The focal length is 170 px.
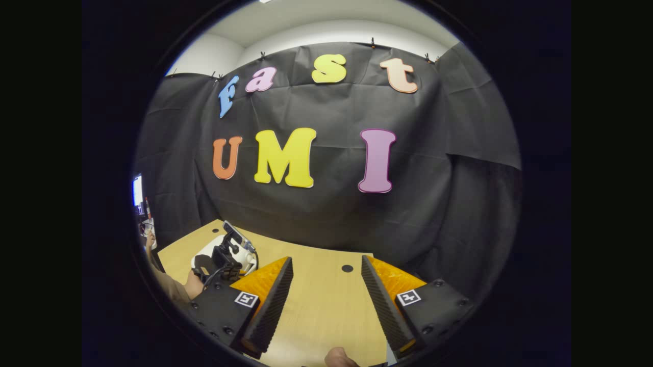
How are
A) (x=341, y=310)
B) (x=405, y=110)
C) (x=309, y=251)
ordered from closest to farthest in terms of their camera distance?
(x=341, y=310), (x=405, y=110), (x=309, y=251)

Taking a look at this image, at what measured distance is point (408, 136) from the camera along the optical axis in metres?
0.670

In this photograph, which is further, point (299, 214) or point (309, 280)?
point (299, 214)

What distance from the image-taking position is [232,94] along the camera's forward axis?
0.796 m

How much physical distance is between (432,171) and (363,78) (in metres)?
0.638

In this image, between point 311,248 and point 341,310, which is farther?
point 311,248

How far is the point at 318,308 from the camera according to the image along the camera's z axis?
496 mm

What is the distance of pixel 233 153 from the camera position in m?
0.868

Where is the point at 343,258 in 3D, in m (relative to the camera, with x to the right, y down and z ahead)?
(0.101, 0.347, 0.809)

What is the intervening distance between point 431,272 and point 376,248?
465 mm

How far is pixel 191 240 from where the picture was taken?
73.6 cm

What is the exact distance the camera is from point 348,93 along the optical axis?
26.11 inches

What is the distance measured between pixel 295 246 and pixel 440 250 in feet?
2.807

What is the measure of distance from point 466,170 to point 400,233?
522mm

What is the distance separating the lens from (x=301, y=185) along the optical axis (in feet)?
2.682

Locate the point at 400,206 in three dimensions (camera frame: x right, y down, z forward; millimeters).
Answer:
(377, 42, 768)

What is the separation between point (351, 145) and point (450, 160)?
538 mm

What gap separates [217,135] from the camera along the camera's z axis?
2.953 feet

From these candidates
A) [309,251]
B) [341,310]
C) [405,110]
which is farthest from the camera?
[309,251]

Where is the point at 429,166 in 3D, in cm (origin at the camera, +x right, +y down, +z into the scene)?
(52.5, -18.4, 70.0)

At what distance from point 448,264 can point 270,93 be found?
149.4cm

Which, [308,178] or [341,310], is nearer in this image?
[341,310]

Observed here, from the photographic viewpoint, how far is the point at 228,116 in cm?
85.3
